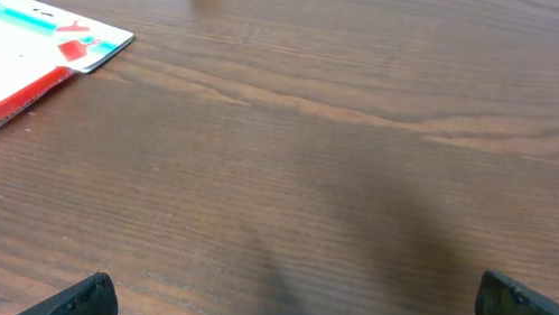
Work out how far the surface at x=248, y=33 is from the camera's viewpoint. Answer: The camera is 36.7 centimetres from the surface at x=248, y=33.
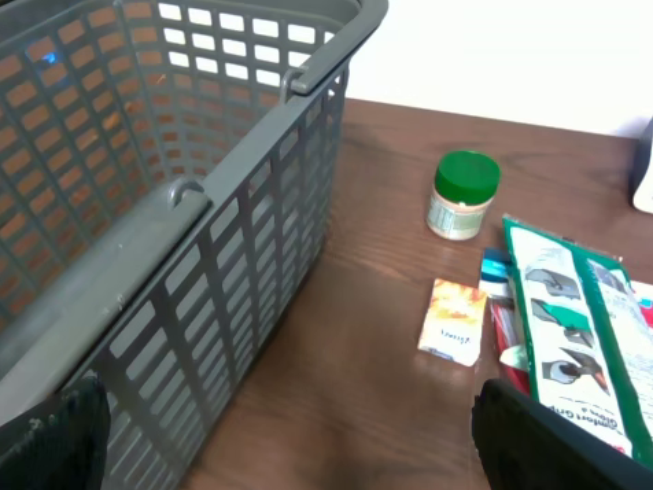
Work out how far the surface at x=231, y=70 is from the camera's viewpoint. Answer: The camera is 37.2 centimetres from the surface at x=231, y=70.
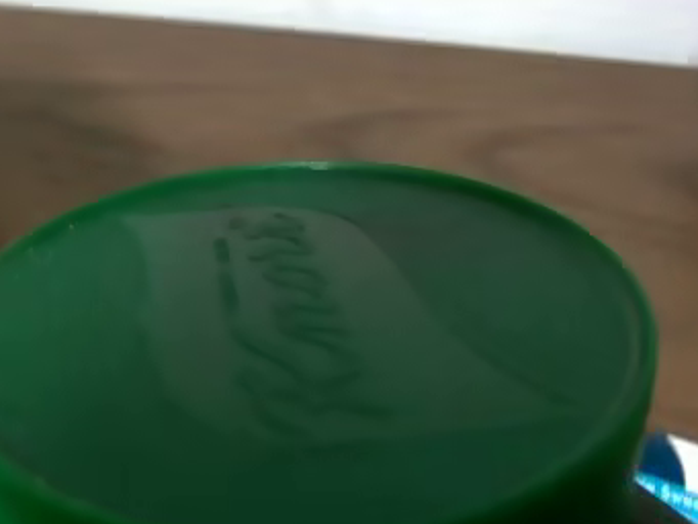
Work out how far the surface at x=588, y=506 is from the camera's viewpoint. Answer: The camera is 6.9 centimetres from the surface at x=588, y=506.
